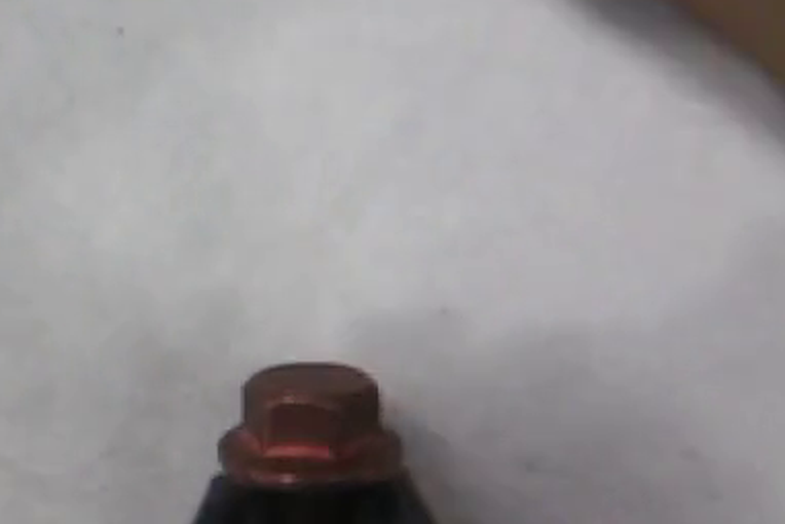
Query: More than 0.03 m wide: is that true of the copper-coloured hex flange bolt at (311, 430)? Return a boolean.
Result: False
